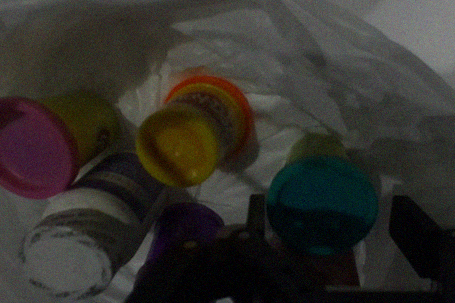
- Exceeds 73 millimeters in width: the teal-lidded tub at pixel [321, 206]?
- no
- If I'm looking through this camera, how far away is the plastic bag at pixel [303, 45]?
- 132 millimeters
